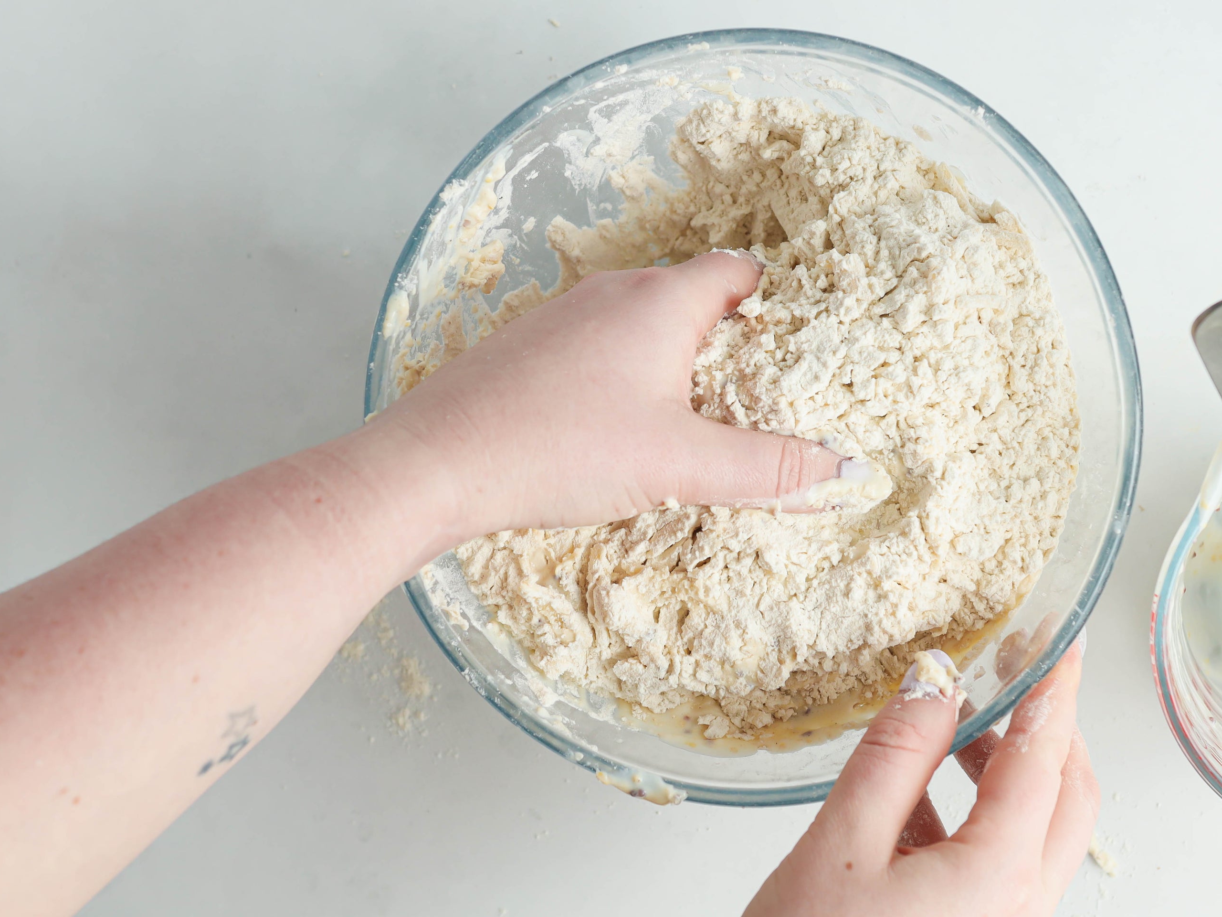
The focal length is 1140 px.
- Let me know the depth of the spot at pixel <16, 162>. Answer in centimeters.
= 45.8
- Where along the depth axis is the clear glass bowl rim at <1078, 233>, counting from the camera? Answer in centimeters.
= 35.9
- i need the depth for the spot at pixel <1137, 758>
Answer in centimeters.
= 41.4
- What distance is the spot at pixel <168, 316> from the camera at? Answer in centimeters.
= 44.5
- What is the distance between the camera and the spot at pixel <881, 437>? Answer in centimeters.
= 34.0
